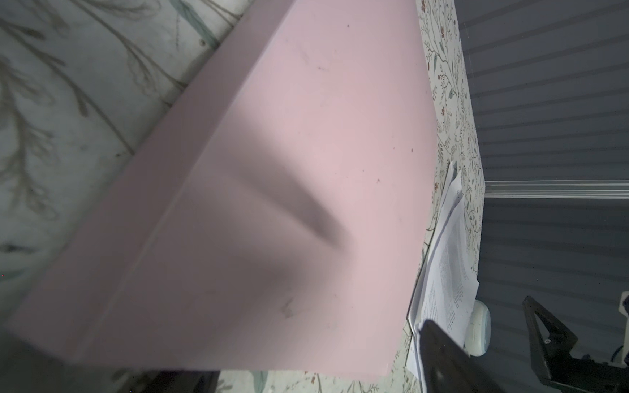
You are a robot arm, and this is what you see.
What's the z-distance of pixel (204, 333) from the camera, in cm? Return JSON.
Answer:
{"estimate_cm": 8.1}
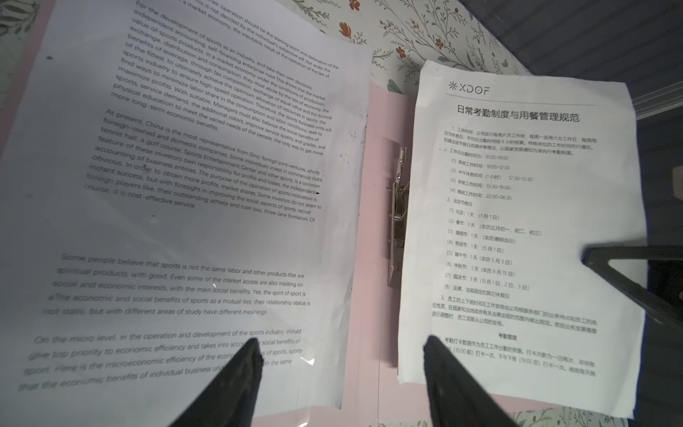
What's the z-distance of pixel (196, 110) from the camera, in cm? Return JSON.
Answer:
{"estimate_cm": 17.1}
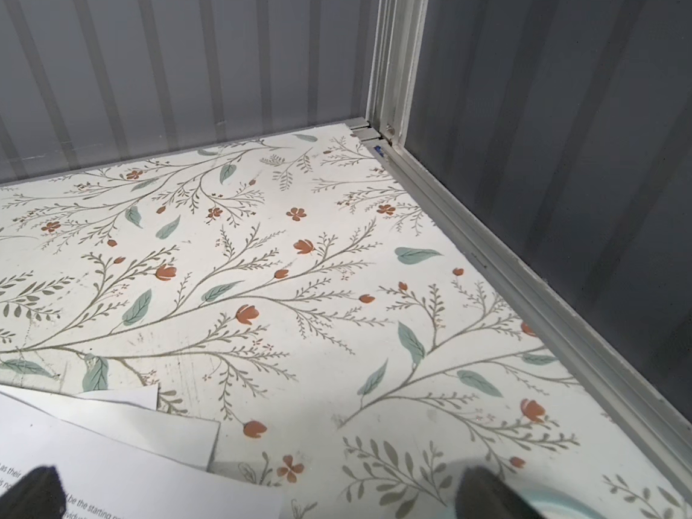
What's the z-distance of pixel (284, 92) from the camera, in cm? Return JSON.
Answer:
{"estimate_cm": 45.5}
